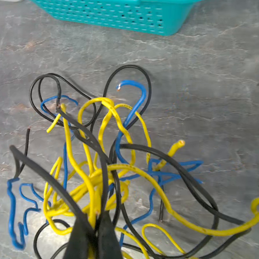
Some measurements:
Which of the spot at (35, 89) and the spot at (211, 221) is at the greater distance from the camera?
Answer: spot at (35, 89)
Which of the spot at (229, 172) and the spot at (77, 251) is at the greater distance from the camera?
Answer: spot at (229, 172)
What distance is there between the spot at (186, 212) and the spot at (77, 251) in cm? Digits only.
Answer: 17.7
